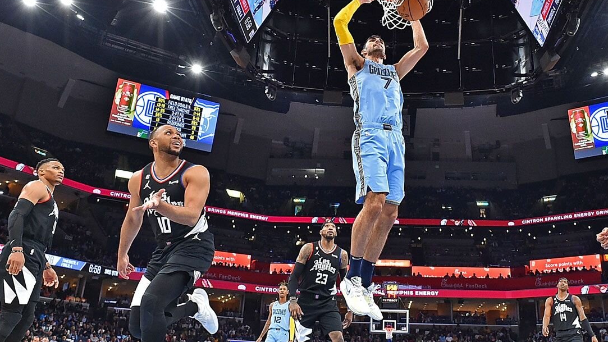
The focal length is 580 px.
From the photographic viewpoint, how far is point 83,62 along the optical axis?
32945mm

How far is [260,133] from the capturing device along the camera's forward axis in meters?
38.5

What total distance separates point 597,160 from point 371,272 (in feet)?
110

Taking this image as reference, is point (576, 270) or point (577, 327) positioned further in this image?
point (576, 270)

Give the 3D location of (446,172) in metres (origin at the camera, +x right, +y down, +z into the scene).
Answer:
(9.47, 0.12, 37.91)

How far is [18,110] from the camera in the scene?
107 ft

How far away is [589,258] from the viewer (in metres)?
32.5

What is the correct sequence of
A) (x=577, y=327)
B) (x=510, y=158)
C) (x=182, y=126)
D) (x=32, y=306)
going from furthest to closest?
(x=510, y=158), (x=182, y=126), (x=577, y=327), (x=32, y=306)

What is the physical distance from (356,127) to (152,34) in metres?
24.0

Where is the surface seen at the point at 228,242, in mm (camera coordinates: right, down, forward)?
(-4443, 4302, 36798)

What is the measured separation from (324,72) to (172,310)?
56.2ft

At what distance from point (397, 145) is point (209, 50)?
22.4 m

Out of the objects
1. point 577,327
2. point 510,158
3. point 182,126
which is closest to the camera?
point 577,327

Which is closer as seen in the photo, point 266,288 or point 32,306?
point 32,306

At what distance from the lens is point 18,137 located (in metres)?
31.5

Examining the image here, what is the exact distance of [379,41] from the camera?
5504 mm

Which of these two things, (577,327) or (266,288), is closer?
(577,327)

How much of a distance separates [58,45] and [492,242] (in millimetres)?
27613

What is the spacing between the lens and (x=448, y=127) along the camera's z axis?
37318mm

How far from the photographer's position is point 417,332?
3307 cm

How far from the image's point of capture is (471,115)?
3657 centimetres

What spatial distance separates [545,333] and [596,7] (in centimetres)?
1131

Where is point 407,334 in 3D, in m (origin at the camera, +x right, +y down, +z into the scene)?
(5.83, 9.09, 32.46)
